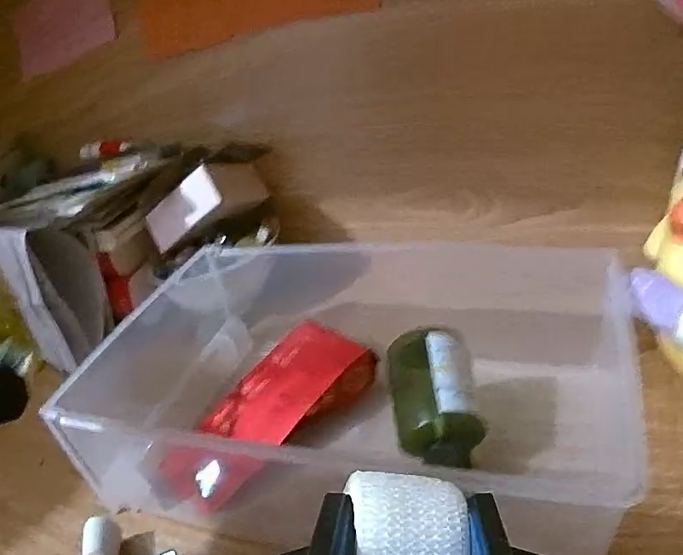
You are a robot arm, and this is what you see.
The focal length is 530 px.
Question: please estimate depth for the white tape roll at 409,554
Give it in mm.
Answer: 95 millimetres

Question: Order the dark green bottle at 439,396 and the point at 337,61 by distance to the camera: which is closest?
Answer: The dark green bottle at 439,396

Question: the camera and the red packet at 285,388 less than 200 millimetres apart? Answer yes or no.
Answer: No

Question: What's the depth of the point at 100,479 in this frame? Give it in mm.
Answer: 246 millimetres

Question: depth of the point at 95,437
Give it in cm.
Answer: 21.4 centimetres

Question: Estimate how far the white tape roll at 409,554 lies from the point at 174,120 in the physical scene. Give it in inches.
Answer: 16.8 inches

